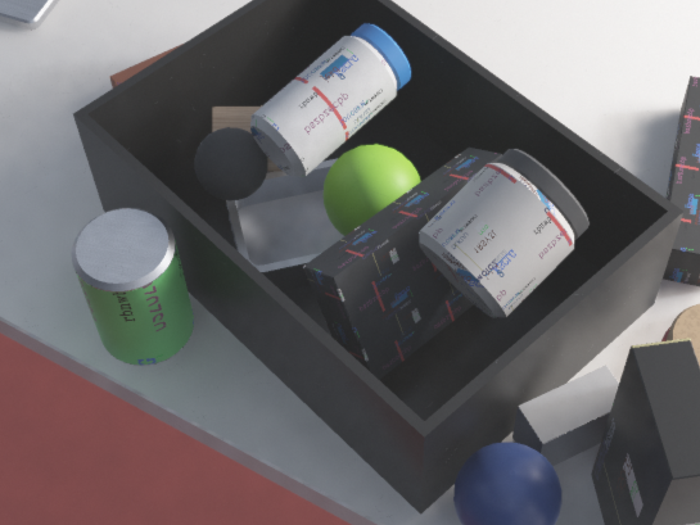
The ball at pixel (507, 496) has a depth from the camera of 80 centimeters.
The z-distance from the camera to the box at pixel (659, 464) is 71 centimeters.
The range from the camera to the point at (543, 455) is 86 centimeters.
The estimated depth of the point at (78, 249) from the camera is 88 centimeters.
The scene depth at the point at (297, 277) is 97 centimeters.
From the lens, the point at (210, 53) is about 100 centimeters away.
